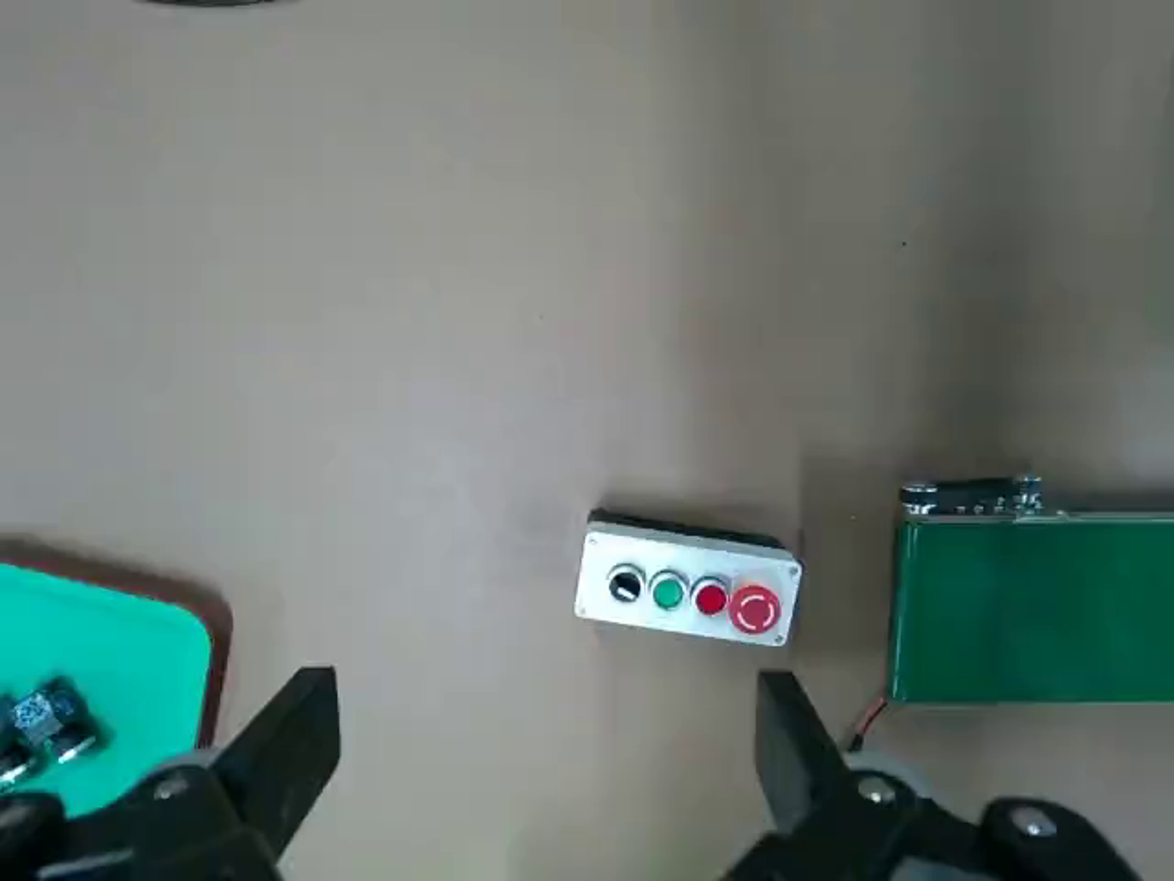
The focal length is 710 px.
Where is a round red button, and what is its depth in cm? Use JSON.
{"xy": [756, 610], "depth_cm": 53.7}
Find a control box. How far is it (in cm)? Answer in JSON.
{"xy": [650, 573], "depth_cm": 55.4}
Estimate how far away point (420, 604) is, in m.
0.633
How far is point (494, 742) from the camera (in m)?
0.655
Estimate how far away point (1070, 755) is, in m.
0.648
